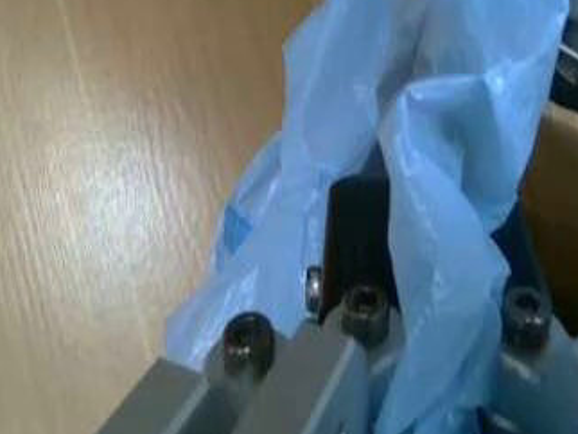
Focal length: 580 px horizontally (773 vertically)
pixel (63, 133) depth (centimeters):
33.4
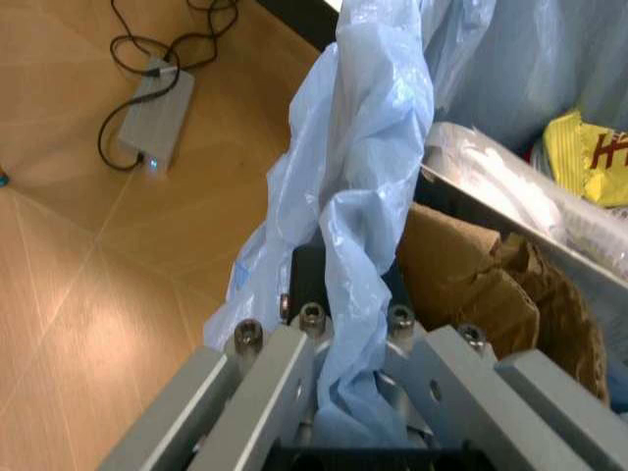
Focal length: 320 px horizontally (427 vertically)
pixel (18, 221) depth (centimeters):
76.8
